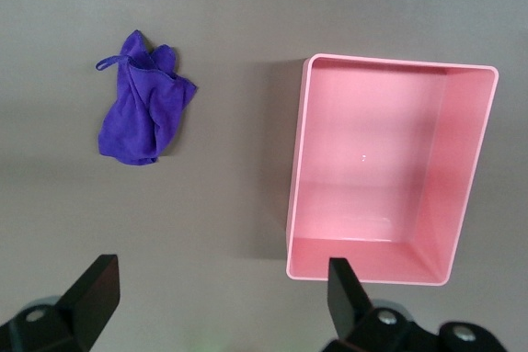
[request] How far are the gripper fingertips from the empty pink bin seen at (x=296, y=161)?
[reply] 36.5 centimeters.
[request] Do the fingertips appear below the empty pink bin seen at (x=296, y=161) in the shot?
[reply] Yes.
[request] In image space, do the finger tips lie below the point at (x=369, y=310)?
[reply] No.
